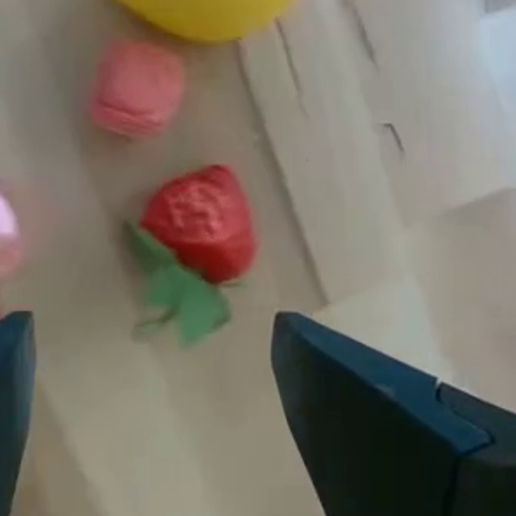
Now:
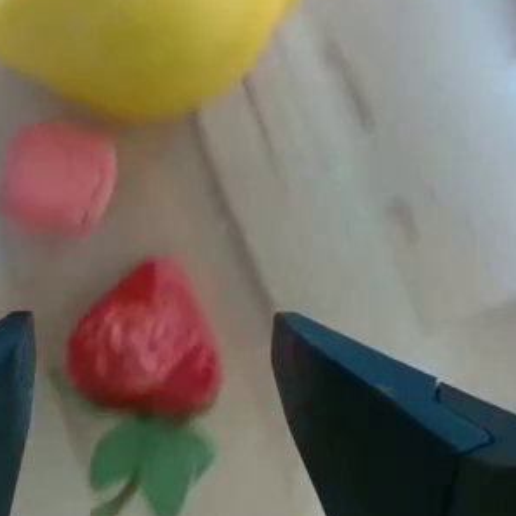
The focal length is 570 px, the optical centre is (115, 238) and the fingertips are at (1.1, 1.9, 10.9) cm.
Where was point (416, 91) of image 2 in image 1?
[409, 35]
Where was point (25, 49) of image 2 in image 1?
out of view
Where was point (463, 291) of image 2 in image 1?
[434, 193]
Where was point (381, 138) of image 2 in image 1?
[382, 73]
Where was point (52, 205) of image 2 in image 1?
[131, 112]
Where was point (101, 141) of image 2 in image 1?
[169, 61]
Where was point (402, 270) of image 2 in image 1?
[390, 176]
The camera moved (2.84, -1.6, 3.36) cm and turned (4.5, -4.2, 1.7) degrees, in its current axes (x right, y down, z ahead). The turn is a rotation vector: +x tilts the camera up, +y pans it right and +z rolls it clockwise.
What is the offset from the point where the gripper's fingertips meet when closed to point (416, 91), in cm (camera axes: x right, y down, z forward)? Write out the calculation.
Match in image 1: (409, 35)
Lens distortion: small
With the camera's turn undone = (409, 35) rotated by (-4.5, 4.2, -1.7) degrees = (450, 68)
Shift in x = 450 − 416 = 34 px
Pixels from centre = 450 − 115 = 335 px
Depth = (focal length × move right − pixels from centre × move ahead) / shift = (570 × 2.84 − 335 × 3.36) / 34 = (1618.8 − 1125.6) / 34 = 493.2 / 34 = 14.5 cm
Right of the camera = (x − centre x) × depth / focal length = (416 − 115) × 14.5 / 570 = 7.7 cm
Down from the camera = (y − centre y) × depth / focal length = (91 − 238) × 14.5 / 570 = -3.7 cm
Offset = (right, down, depth) − fingertips = (7.7, -3.7, 14.5) − (1.1, 1.9, 10.9) = (6.6, -5.6, 3.6) cm
Between the fingers? no
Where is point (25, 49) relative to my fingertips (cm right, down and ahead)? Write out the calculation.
Match in image 1: out of view, so can't triangulate
Depth ≈ 11.1 cm
Right of the camera = (x − centre x) × depth / focal length = (25 − 115) × 11.1 / 570 = -1.8 cm
Down from the camera = (y − centre y) × depth / focal length = (49 − 238) × 11.1 / 570 = -3.7 cm
Offset = (right, down, depth) − fingertips = (-1.8, -3.7, 11.1) − (1.1, 1.9, 10.9) = (-2.9, -5.6, 0.2) cm
Between the fingers? no
